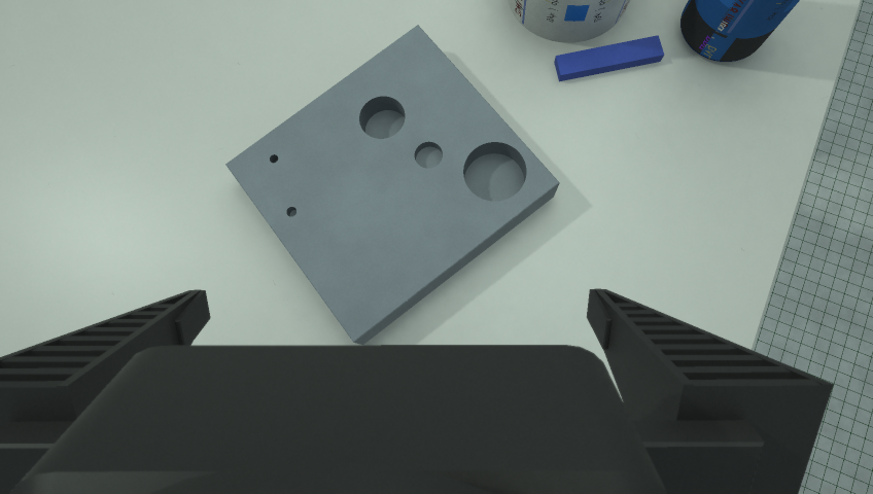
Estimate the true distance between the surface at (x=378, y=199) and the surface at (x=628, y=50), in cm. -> 18.5
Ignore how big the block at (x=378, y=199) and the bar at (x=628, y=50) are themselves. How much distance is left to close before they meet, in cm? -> 5.3
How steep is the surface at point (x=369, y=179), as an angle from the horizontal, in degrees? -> 0
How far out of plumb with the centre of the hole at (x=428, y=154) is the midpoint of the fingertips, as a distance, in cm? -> 10.9
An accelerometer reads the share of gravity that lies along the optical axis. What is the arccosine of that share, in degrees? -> 14
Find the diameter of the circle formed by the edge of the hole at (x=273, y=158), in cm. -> 0.5
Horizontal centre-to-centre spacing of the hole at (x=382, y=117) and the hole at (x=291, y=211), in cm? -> 7.8
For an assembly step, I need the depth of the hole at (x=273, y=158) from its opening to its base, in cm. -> 0.8
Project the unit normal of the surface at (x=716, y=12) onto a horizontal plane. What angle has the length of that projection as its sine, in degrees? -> 90
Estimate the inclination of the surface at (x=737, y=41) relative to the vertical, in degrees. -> 0
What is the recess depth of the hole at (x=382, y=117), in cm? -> 1.8
